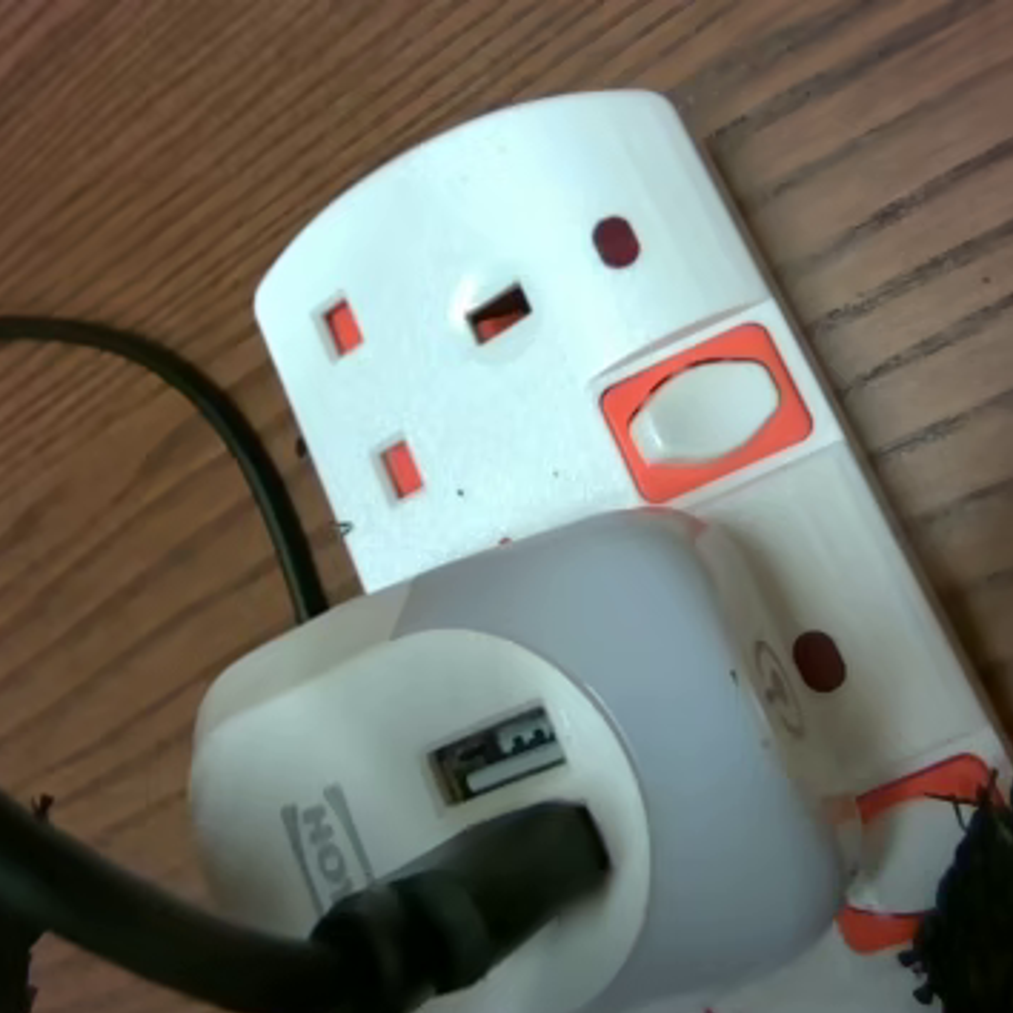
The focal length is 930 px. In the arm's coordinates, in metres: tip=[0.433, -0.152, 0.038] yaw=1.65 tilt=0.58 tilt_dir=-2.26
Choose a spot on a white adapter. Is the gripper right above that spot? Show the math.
White adapter: pixel (642, 642)
Where the gripper would land: (502, 851)
Error right in the picture ≈ 0.017 m
Error up in the picture ≈ 0.025 m
Picture right, in the arm's axes = (cos(yaw), sin(yaw)) = (cos(1.65), sin(1.65)) = (-0.079, 0.997)
Picture up, in the arm's axes = (-sin(yaw), cos(yaw)) = (-0.997, -0.079)
Move = error right * picture right + error up * picture up = 0.017 * (-0.079, 0.997) + 0.025 * (-0.997, -0.079) = (-0.026, 0.015) m
Goal = tip + move = (0.433, -0.152) + (-0.026, 0.015) = (0.407, -0.137) m
Length of the move = sqrt((-0.026)^2 + 0.015^2) = 0.030 m
Lined up (within 0.02 m)? 0.030 >= 0.02, so no
